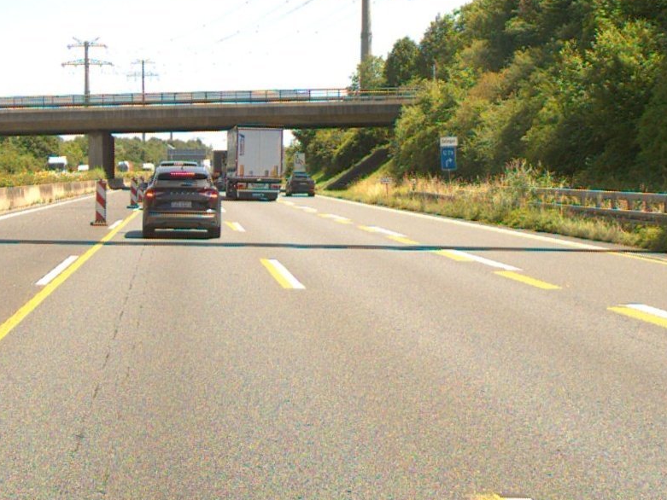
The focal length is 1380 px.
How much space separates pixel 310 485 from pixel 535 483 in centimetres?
112

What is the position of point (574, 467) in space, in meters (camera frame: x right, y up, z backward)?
(1.26, -1.08, -7.47)

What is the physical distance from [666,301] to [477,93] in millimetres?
56212

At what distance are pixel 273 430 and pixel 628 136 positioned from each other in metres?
43.4

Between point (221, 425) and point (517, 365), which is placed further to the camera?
point (517, 365)

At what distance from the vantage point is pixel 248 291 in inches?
700

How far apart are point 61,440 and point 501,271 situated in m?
15.1

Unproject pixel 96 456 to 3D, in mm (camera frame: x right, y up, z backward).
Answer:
(-1274, -1058, -7424)

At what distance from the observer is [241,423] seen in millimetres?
8462

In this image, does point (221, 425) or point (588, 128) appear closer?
point (221, 425)

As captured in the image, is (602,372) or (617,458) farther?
(602,372)

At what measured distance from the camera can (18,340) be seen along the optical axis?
482 inches

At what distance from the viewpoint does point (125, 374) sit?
10355 millimetres

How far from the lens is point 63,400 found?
29.9ft

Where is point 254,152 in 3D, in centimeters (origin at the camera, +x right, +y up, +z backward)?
(-431, 506, -7510)

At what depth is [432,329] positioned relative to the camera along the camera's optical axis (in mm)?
13964

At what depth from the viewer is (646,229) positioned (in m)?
32.2

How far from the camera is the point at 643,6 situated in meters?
56.5

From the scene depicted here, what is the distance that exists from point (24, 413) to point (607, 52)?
144ft

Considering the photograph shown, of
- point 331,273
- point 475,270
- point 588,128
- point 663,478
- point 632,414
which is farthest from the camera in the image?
point 588,128

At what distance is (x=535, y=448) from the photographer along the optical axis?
7962 mm

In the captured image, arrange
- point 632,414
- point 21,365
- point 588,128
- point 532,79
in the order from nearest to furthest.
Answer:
point 632,414
point 21,365
point 588,128
point 532,79

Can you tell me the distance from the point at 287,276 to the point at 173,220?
419 inches
